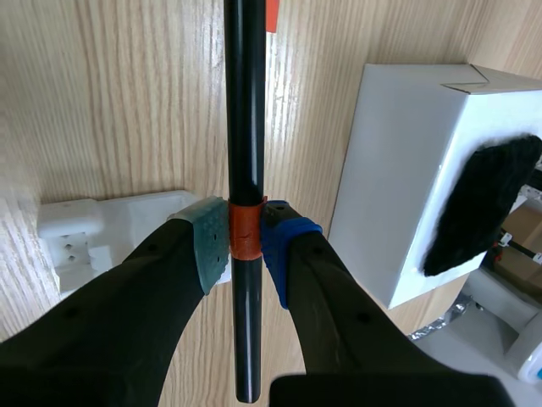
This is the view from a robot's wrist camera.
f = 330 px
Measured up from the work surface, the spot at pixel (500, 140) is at 78 mm.
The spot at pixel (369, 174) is 30 mm above the work surface.
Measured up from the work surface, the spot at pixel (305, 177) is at 0 mm.
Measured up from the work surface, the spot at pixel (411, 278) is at 80 mm.
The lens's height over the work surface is 175 mm.
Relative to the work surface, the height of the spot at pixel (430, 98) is 59 mm.
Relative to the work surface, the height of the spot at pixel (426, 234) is 80 mm.
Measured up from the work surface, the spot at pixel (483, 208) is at 86 mm.
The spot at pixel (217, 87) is 0 mm above the work surface.
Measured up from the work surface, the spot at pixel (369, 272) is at 55 mm.
